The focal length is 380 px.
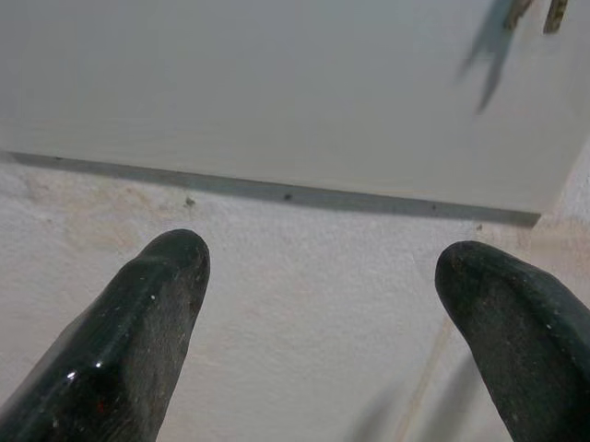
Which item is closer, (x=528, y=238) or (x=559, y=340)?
(x=559, y=340)

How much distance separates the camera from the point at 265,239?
0.698ft

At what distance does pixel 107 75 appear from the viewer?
0.537ft

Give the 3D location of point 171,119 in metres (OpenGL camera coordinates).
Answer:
(-0.060, 0.048, -0.175)

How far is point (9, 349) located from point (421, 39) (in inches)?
11.77

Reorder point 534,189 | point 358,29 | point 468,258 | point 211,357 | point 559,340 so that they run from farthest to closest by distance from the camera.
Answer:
point 211,357, point 534,189, point 358,29, point 468,258, point 559,340

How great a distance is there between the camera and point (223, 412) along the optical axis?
0.28 m

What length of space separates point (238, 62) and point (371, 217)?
0.11 meters

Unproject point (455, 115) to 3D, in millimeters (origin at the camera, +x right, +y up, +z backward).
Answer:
(76, 52, -183)

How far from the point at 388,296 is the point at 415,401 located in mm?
113

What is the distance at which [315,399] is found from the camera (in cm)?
28.3

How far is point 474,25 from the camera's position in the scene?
0.534 ft

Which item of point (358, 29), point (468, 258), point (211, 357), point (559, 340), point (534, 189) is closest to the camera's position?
point (559, 340)

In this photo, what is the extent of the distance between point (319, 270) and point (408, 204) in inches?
2.55

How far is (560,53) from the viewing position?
0.17m

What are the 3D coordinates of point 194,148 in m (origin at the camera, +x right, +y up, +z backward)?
(-0.051, 0.035, -0.183)

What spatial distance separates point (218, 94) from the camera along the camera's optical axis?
0.17 metres

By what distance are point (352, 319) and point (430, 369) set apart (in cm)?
8.2

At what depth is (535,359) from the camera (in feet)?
0.21

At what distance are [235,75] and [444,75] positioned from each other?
0.10 m

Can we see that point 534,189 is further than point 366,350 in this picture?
No

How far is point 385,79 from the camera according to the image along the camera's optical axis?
17.2 centimetres
